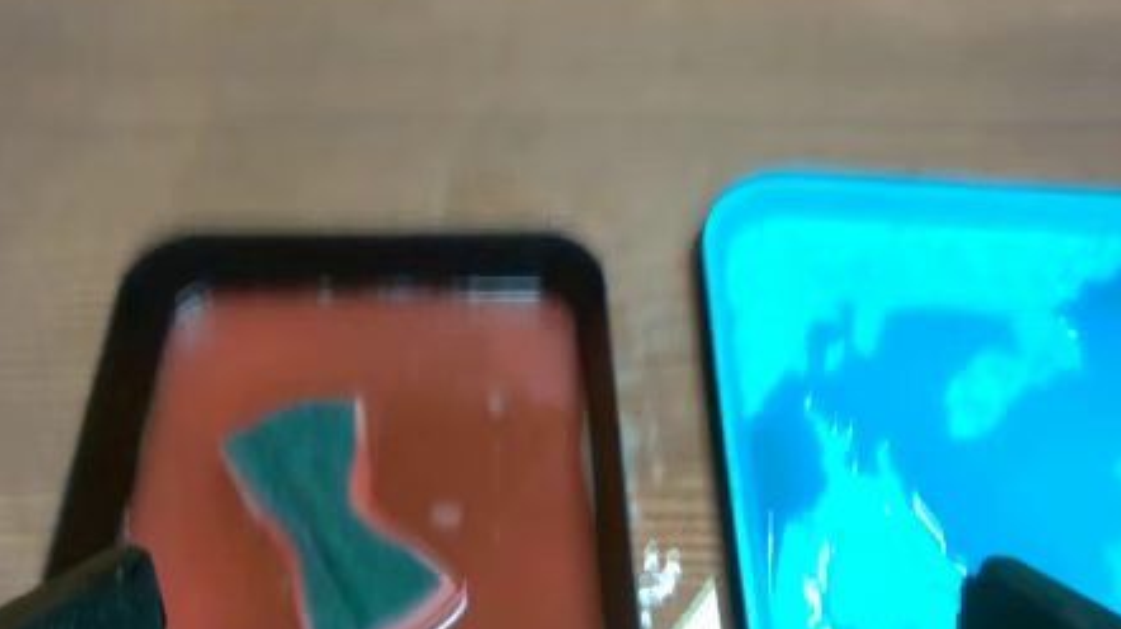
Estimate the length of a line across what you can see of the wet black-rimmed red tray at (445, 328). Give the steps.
Actual size ≈ 19.3 cm
Edges: (67, 494), (625, 494)
Size in pixels = 625 - 67 = 558 px
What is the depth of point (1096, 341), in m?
0.38
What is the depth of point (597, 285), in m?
0.34
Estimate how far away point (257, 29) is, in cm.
46.0
